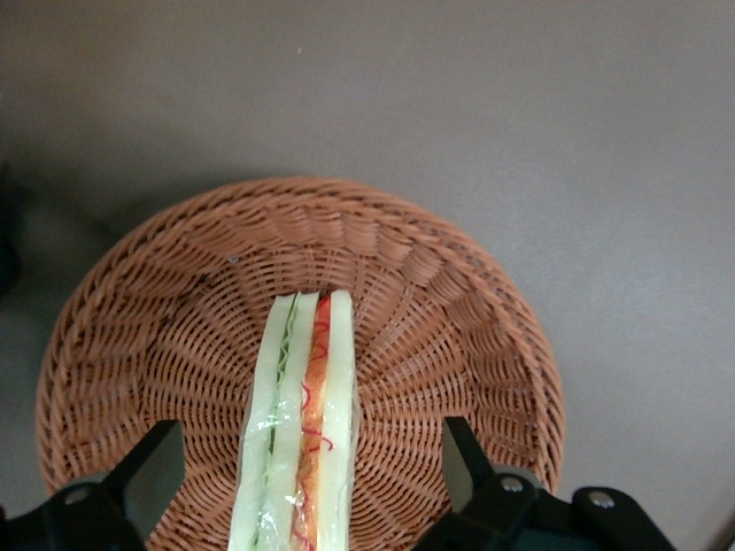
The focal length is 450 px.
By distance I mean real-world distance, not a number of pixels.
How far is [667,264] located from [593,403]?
0.342 feet

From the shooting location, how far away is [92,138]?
0.27 metres

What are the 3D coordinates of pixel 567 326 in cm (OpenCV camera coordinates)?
(13.1, 3.0, 29.4)

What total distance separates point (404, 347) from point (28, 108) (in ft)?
0.90

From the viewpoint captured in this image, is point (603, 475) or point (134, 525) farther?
point (603, 475)

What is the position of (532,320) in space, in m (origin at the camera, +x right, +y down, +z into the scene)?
(0.085, 0.021, 0.234)

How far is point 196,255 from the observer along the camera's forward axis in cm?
25.5

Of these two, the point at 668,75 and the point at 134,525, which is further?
the point at 668,75

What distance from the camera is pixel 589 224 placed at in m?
0.28

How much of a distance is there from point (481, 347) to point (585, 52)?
19.1 cm

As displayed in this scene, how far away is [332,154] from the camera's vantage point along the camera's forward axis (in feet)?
0.91

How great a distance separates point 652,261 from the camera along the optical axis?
0.948 feet

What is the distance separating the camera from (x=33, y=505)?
306mm

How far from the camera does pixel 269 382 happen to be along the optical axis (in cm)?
22.4

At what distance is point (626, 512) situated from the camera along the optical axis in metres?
0.09

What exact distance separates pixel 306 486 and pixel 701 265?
0.922 ft

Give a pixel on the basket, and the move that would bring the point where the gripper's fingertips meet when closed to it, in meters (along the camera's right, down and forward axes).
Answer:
(459, 299), offset (0.063, -0.042, 0.092)

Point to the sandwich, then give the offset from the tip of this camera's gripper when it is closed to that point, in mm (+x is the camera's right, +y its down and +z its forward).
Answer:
(298, 425), offset (-22, 16, 47)

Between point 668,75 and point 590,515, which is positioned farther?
point 668,75
